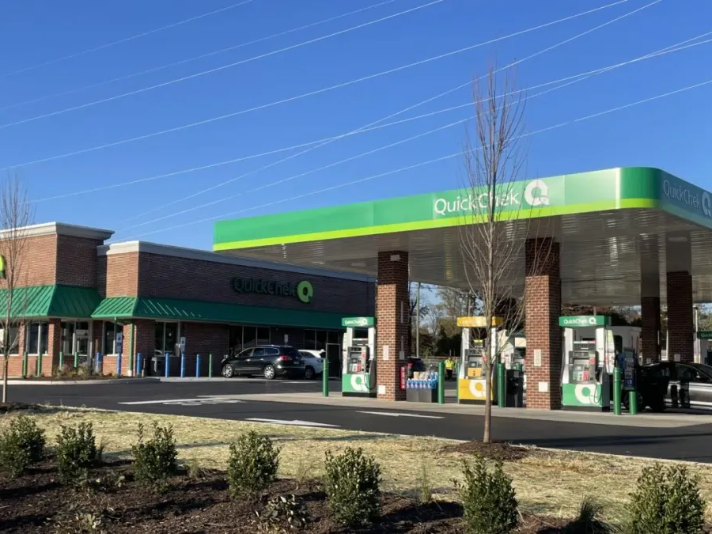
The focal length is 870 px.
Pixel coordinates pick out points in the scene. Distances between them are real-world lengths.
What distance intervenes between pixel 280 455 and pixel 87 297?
1257 inches

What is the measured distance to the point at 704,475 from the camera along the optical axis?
10207 mm

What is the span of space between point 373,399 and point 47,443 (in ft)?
44.4

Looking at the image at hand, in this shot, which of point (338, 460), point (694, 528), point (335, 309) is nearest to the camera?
point (694, 528)

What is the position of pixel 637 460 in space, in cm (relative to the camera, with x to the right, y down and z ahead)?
(369, 254, 1146)

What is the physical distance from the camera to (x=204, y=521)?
714cm

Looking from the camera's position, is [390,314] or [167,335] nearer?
[390,314]

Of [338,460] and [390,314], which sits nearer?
[338,460]

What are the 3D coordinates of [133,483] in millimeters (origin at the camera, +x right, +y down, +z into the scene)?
(-2204, 2146, 8643)

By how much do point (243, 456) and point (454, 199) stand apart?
12.8 m

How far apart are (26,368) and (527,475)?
34.9m

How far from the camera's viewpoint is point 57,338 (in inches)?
1591

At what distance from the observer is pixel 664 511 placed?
624 centimetres

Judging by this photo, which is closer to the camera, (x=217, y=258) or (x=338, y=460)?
(x=338, y=460)

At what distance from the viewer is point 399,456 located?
11.4 meters

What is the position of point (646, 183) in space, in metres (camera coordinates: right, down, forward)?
(5.78, -1.65, 17.35)

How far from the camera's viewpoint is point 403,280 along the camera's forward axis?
2520cm

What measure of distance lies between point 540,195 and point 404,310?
7.45m

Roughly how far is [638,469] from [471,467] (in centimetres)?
208

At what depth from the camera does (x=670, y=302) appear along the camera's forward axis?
96.2ft

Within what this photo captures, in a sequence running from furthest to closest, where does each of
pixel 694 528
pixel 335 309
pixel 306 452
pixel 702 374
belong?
pixel 335 309
pixel 702 374
pixel 306 452
pixel 694 528

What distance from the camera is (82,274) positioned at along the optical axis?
41074mm

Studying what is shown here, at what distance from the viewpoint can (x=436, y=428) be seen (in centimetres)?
1588
